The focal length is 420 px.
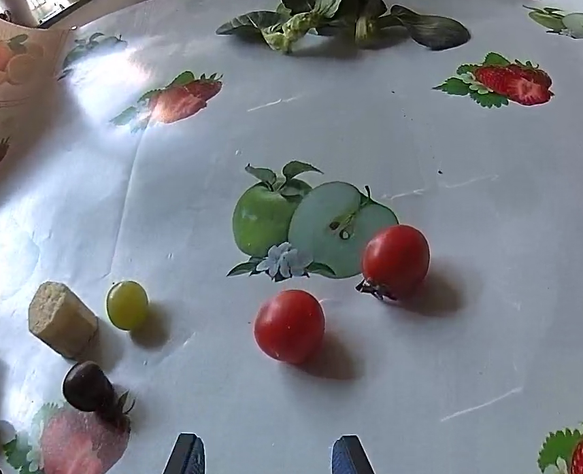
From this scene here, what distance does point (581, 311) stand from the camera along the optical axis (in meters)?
0.153

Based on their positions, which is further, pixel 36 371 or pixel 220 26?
pixel 220 26

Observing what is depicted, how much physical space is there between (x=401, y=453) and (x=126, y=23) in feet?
1.645

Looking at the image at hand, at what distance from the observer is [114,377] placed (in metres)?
0.196

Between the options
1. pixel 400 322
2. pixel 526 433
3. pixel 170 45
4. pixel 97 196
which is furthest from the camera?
pixel 170 45

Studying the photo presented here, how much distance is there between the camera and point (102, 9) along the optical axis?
1343 millimetres

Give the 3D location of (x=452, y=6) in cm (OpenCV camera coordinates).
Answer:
(15.6, -23.6, 34.6)

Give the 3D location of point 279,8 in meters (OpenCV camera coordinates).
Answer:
(-0.008, -0.238, 0.385)

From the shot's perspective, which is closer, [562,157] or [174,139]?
[562,157]

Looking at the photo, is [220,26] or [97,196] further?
[220,26]

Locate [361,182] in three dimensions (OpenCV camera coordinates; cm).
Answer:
(3.9, -3.2, 23.4)

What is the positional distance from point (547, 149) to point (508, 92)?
63mm

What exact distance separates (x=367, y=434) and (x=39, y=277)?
0.817 feet

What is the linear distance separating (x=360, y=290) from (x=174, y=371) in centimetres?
9.7

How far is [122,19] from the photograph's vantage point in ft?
1.408

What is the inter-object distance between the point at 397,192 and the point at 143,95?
0.239m

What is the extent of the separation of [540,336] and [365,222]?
104mm

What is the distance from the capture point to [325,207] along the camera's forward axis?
228mm

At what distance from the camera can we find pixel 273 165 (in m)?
0.255

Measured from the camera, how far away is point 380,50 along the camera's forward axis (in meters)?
0.317

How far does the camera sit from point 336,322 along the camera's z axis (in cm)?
18.6

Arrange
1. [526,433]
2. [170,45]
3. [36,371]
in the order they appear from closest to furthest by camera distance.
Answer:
[526,433] → [36,371] → [170,45]

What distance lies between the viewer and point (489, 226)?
0.647 feet
